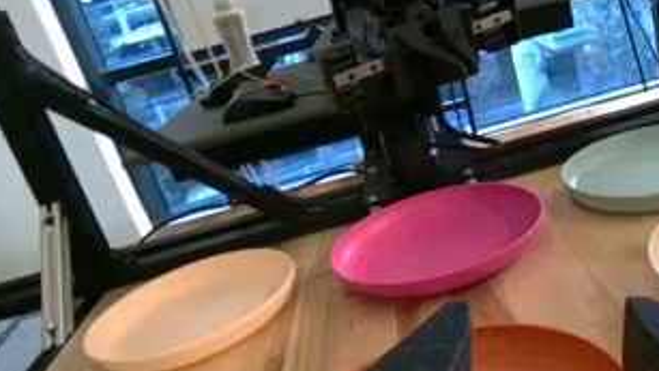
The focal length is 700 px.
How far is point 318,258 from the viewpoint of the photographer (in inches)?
28.12

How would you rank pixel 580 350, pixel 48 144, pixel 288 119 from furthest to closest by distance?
pixel 288 119, pixel 48 144, pixel 580 350

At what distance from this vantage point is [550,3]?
3.359 ft

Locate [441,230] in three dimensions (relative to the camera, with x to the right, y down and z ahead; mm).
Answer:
(108, 43, 666)

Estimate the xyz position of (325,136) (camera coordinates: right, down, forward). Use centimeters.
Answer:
(-0.1, -7.7, 112.9)

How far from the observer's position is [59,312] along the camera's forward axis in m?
0.743

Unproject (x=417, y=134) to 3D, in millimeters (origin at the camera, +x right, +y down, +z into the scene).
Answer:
(96, -55, 748)

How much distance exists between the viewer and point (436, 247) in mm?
639

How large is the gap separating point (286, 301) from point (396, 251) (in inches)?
4.26

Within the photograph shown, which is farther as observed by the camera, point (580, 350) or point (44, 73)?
point (44, 73)

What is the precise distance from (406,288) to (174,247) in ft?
1.187

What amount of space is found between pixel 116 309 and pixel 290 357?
0.760ft

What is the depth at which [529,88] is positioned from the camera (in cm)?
338.7

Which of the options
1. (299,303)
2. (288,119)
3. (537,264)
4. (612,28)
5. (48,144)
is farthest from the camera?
(612,28)

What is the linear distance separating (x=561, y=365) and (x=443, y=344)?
1.126 ft

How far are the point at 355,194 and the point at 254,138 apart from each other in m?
0.376

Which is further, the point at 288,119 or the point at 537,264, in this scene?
the point at 288,119

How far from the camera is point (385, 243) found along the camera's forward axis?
0.668 meters

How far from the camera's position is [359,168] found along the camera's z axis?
2.934 feet

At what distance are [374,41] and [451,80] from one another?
0.089m

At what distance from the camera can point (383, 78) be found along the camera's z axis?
60.6 centimetres

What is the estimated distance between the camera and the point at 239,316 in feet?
2.117

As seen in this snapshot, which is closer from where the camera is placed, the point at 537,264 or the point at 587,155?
the point at 537,264
